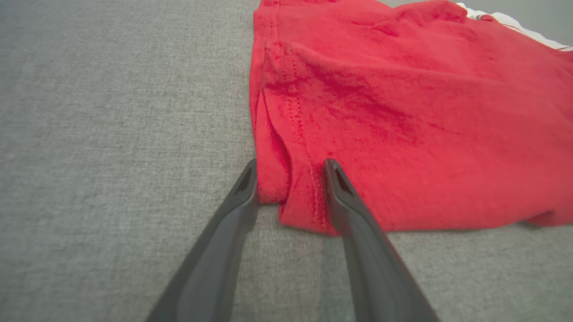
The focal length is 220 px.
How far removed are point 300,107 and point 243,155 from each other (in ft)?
0.133

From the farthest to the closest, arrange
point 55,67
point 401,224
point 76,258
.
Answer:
point 55,67 → point 401,224 → point 76,258

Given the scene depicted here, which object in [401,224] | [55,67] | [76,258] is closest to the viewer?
[76,258]

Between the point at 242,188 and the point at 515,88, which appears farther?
the point at 515,88

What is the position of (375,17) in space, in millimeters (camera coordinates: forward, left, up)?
(159, -65, 99)

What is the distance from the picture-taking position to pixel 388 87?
0.385 feet

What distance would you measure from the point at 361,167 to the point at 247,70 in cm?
8.9

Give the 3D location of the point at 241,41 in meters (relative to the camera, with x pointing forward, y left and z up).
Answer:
(0.152, 0.032, 0.077)

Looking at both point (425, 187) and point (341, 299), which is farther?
point (425, 187)

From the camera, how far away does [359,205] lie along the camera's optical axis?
0.078m

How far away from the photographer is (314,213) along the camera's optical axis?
0.092 m

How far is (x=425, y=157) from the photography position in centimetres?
11.4

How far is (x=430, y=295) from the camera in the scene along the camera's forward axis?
0.284 ft

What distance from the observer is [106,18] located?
15.0 centimetres

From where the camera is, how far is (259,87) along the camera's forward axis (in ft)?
0.410

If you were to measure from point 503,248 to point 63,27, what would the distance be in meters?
0.293

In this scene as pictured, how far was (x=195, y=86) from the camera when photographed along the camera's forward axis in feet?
0.401

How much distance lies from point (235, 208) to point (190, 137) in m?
0.048

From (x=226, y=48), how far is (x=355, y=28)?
0.092 m

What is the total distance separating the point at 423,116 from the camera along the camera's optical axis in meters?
0.120

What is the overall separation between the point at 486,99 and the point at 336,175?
11.5cm

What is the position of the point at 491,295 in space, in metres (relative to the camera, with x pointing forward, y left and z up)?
(0.090, -0.090, -0.064)

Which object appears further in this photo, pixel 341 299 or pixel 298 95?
pixel 298 95
